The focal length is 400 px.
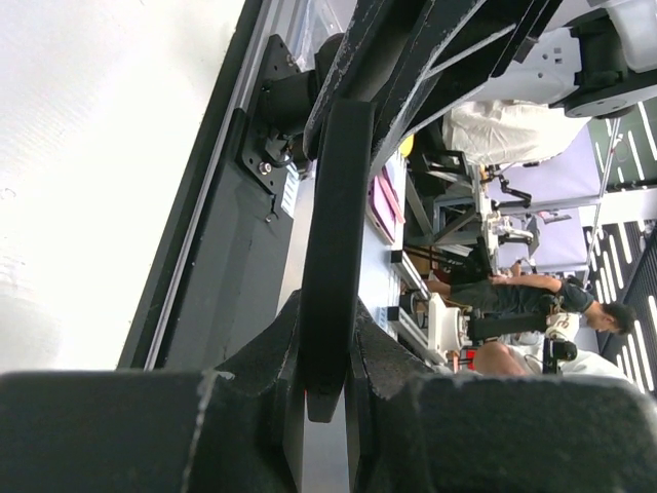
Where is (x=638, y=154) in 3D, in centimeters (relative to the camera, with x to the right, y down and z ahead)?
(293.7, -93.9, 380.9)

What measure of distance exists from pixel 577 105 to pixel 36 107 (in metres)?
0.466

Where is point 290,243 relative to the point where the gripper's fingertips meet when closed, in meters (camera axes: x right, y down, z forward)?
(-0.047, -0.028, 0.332)

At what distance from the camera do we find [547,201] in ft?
12.858

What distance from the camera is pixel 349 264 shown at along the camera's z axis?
90 millimetres

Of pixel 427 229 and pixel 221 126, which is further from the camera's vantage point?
pixel 427 229

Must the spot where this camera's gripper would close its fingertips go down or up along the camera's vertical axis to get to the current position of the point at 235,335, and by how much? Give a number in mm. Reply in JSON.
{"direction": "down", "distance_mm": 61}

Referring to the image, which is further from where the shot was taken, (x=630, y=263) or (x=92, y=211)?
(x=630, y=263)

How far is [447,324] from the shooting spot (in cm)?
105.2

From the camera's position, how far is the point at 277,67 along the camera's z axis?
48.2 centimetres

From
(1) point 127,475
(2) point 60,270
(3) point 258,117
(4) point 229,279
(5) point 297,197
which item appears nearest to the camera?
(1) point 127,475

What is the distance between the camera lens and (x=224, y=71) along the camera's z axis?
0.405 m

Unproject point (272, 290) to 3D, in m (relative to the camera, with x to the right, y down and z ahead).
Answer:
(-0.064, 0.041, 0.441)

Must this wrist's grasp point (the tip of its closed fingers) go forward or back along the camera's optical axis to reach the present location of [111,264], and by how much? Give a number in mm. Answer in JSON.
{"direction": "forward", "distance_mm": 126}

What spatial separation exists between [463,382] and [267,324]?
0.406 metres

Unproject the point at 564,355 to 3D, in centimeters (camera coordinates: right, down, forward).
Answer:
(43.9, 19.4, 75.2)

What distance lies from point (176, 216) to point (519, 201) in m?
3.125

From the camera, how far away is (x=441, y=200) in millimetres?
4155

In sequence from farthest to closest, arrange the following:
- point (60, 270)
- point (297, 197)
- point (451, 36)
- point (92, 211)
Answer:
point (297, 197)
point (92, 211)
point (60, 270)
point (451, 36)

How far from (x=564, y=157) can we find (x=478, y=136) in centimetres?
253.2

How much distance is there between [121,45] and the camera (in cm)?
29.5

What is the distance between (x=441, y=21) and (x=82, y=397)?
122 mm

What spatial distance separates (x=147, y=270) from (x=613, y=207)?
4834 millimetres

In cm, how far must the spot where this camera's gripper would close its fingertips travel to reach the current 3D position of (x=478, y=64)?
10.6

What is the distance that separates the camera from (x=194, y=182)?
0.356 metres

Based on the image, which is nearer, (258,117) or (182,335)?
(182,335)

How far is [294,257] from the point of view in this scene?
1.616ft
